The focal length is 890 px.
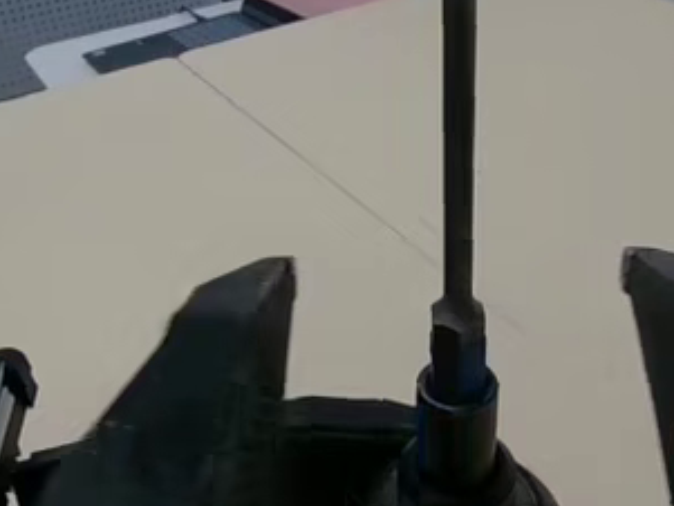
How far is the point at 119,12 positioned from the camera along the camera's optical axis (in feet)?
4.279

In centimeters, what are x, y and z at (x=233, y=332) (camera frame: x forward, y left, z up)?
(7.9, 0.9, -0.7)

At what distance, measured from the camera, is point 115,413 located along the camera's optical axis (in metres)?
0.071

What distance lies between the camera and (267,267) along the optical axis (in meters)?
0.095

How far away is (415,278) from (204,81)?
30.6 cm

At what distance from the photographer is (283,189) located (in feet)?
1.668

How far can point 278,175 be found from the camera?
0.522m

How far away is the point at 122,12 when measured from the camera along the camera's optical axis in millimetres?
1304

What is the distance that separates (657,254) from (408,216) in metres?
0.376

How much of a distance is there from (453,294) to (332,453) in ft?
0.128

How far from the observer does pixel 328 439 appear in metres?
0.134

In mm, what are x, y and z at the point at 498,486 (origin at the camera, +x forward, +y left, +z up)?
(117, -21, -31)

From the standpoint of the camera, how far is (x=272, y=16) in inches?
42.03

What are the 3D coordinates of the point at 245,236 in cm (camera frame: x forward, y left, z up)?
(47.0, 4.8, 0.9)

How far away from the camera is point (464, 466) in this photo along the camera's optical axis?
0.374 ft

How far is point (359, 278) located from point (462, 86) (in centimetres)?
33.7
